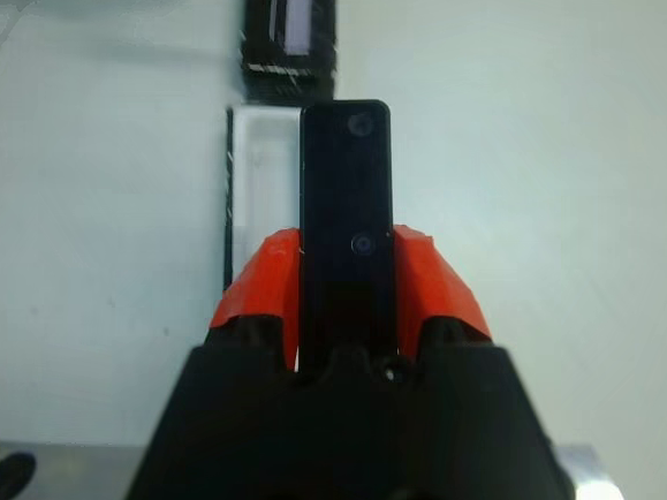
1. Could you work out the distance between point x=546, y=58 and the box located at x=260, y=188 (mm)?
220 millimeters
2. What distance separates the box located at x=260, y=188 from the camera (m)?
0.19 meters
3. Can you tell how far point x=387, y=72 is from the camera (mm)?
226 millimeters
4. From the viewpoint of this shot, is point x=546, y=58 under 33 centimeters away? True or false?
true
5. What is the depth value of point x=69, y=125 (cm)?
20 centimeters
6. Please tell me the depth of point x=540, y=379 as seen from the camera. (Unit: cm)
18 centimeters
